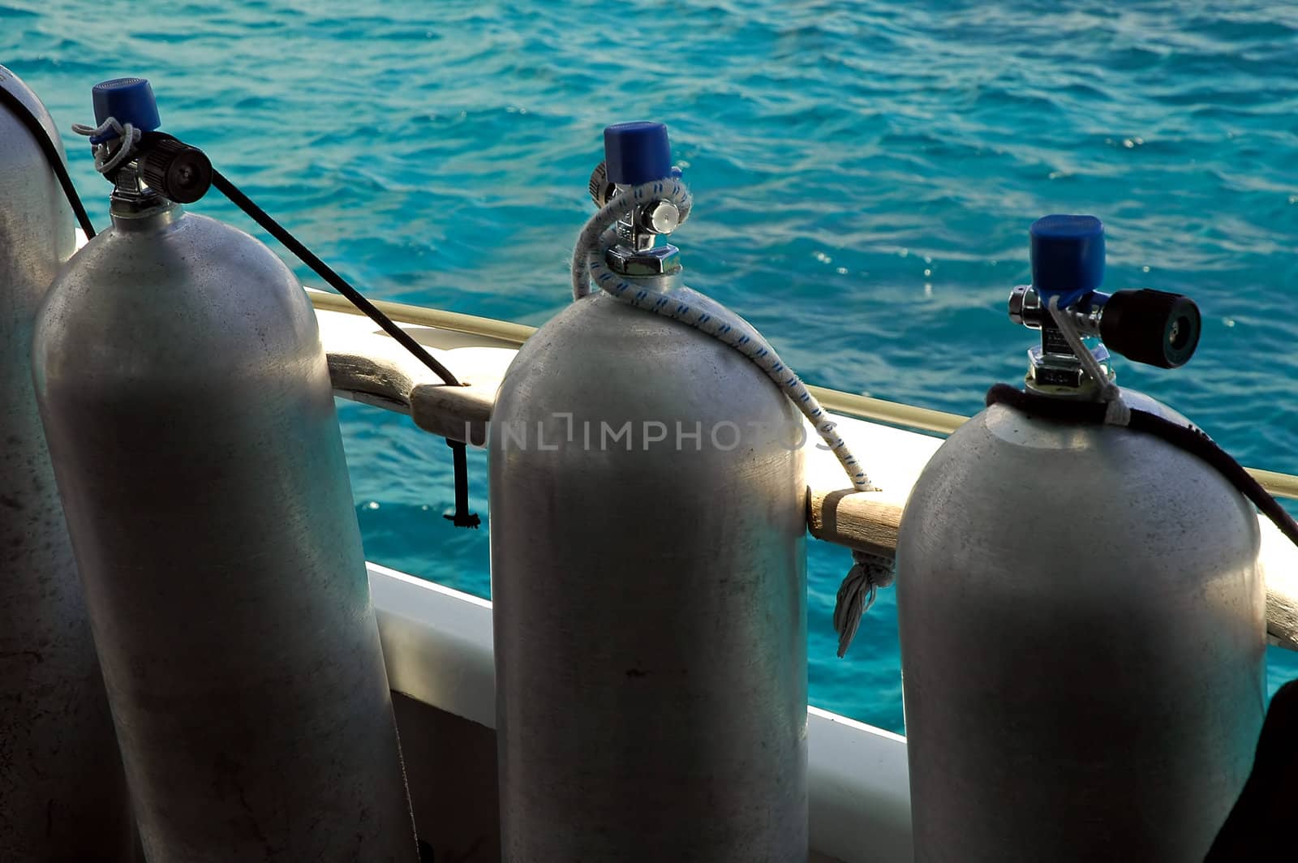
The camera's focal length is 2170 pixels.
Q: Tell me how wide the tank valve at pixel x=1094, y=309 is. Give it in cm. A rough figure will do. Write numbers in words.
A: Nine centimetres.
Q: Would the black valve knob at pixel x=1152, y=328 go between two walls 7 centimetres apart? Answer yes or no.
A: Yes.
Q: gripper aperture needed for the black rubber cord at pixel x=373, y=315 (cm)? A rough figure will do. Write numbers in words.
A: One centimetre.
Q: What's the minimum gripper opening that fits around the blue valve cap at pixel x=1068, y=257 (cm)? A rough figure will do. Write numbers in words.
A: Four centimetres.
